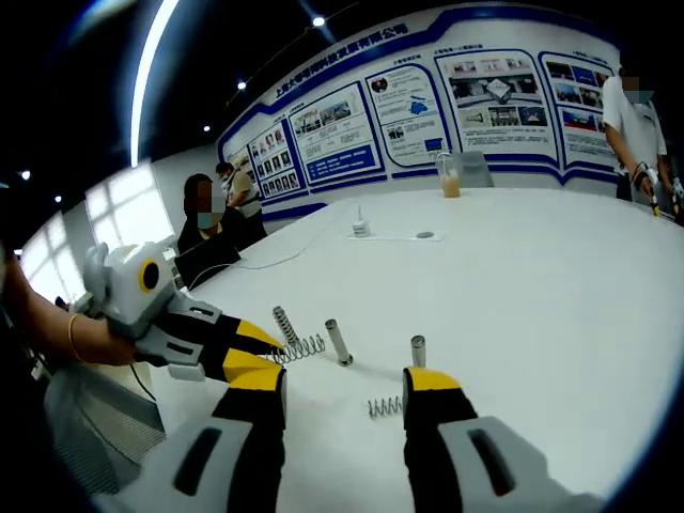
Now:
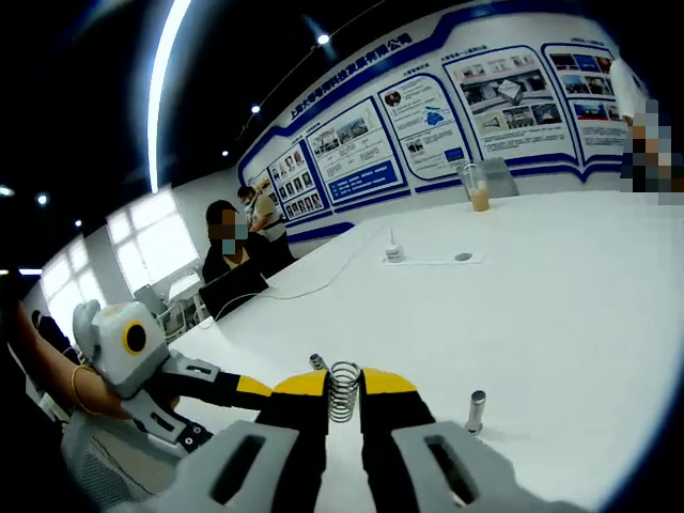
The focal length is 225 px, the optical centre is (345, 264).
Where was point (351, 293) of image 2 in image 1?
[317, 263]
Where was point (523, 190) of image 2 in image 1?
[498, 184]
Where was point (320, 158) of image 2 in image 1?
[300, 138]
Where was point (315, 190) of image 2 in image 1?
[293, 170]
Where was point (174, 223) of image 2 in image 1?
[151, 199]
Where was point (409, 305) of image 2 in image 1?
[369, 273]
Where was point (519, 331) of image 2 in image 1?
[470, 301]
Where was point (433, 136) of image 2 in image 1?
[415, 125]
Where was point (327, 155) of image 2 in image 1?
[308, 135]
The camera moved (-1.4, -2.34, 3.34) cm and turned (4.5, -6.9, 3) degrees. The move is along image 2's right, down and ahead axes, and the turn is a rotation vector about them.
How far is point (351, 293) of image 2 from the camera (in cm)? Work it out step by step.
Match in image 1: (317, 263)
Lens distortion: small
Without the rotation = (317, 263) rotated by (-4.5, 6.9, -3) degrees = (345, 281)
Parallax in y = 281 − 293 = -12 px
Pixels from centre = 281 − 264 = 17 px
Depth = (focal length × move down − pixels from centre × move ahead) ÷ parallax = (225 × (-2.34) − 17 × 3.34) ÷ (-12) = (-526.5 − 56.78) ÷ (-12) = -583.28 ÷ (-12) = 48.6 cm
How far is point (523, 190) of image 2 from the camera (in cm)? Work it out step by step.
Match in image 1: (498, 184)
Lens distortion: too large to triangulate
Depth by eye ≈ 147.1 cm
